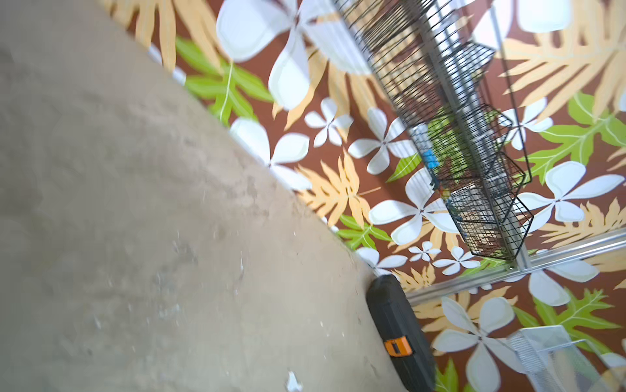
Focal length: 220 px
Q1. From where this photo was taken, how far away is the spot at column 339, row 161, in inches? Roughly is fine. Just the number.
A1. 20

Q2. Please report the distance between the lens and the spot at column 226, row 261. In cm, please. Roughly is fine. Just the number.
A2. 30

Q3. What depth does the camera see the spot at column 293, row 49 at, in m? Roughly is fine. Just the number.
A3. 0.38

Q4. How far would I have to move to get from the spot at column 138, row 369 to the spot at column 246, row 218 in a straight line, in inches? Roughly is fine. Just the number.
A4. 8

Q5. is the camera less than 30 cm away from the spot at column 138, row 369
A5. yes

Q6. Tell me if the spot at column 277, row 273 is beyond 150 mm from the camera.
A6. yes

